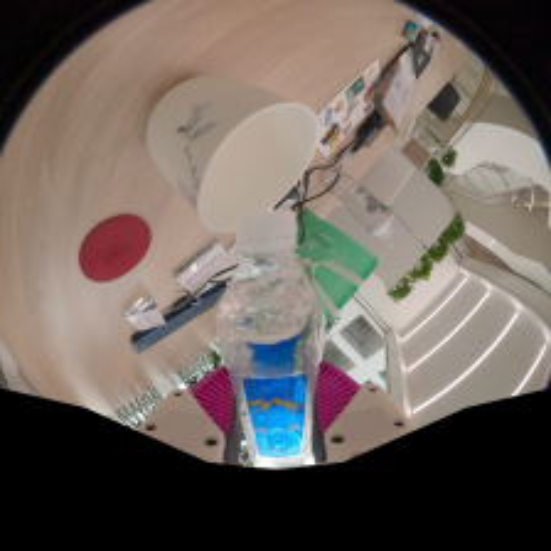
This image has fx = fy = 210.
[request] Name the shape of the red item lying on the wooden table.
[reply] Round and flat
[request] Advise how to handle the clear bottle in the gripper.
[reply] Grip it gently but firmly around its body so the thin plastic isn't crushed.
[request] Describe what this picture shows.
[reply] A gripper holds a clear plastic bottle with a blue label near a white cup on a wooden table, with a red disc and other items around and a bright interior with greenery in the background.
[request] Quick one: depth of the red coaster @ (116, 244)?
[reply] 6.8 in
